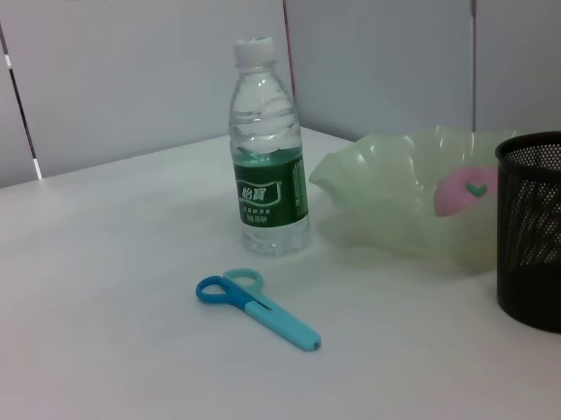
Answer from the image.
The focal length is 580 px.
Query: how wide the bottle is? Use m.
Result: about 0.057 metres
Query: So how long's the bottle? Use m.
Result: about 0.179 metres
